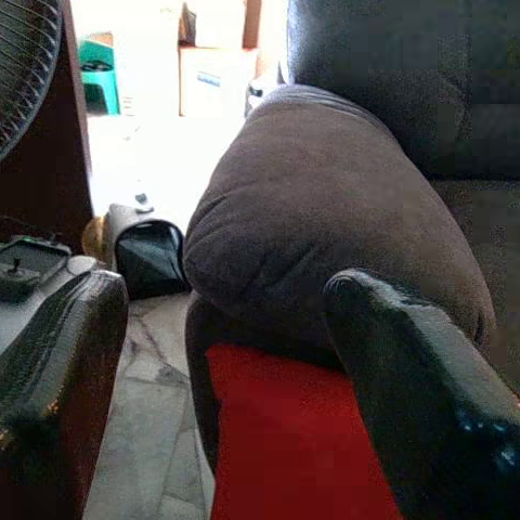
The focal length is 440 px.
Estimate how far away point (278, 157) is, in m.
0.41
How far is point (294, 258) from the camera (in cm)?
32.5
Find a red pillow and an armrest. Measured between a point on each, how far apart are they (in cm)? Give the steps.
Red pillow: at (303, 455), depth ≈ 32.0 cm
Armrest: at (326, 206), depth ≈ 34.2 cm
Offset across the image ≈ 18.7 cm
Depth offset = 34.2 - 32.0 = 2.2 cm
Straight-line distance = sqrt(offset across the image^2 + depth offset^2) = sqrt(18.7^2 + 2.2^2) = 18.8 cm
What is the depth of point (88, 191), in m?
1.17
